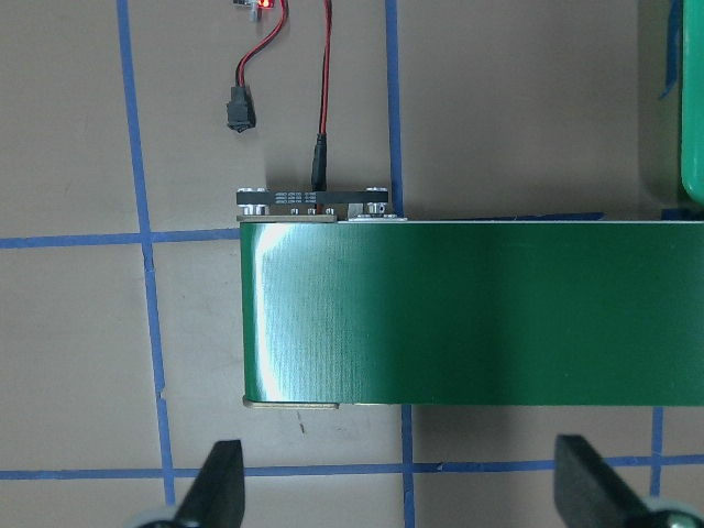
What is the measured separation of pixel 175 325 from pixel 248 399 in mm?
122

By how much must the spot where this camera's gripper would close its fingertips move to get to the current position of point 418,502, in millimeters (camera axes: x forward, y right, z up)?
(347, 51, -177)

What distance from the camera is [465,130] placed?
0.459 metres

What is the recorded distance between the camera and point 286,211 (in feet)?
1.372

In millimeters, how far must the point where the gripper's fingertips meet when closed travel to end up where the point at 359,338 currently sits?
251

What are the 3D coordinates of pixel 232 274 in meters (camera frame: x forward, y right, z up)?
(0.484, -0.116, -0.008)

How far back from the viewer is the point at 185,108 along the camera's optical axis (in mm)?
466

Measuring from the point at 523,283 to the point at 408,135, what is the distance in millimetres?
167

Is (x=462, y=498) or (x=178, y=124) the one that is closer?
(x=178, y=124)

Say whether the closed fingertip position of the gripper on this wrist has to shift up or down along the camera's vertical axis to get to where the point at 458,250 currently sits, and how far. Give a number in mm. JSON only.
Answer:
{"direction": "up", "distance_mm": 70}

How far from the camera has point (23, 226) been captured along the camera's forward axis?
0.486m

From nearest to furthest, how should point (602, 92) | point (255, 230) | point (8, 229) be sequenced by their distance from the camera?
point (255, 230), point (602, 92), point (8, 229)

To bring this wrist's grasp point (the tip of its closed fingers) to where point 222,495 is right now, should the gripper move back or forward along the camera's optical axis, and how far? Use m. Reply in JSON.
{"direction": "back", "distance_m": 0.036}

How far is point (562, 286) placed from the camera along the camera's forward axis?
400 millimetres

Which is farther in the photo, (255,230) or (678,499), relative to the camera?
(678,499)

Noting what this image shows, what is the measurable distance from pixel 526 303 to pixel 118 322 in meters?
0.377

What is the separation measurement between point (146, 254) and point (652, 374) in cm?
45.1

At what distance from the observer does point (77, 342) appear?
49.9 cm

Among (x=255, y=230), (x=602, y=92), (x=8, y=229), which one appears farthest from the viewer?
(x=8, y=229)

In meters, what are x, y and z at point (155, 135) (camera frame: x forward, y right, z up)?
(0.470, -0.184, 0.120)

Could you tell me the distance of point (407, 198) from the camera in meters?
0.468

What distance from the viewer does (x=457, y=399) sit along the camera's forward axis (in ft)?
1.349

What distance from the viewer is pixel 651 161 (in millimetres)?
456

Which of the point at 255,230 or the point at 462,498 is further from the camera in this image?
the point at 462,498

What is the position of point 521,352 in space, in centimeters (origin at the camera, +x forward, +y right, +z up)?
(40.6, 13.3, -6.9)

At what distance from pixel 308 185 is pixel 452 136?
138 millimetres

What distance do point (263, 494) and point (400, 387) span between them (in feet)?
0.687
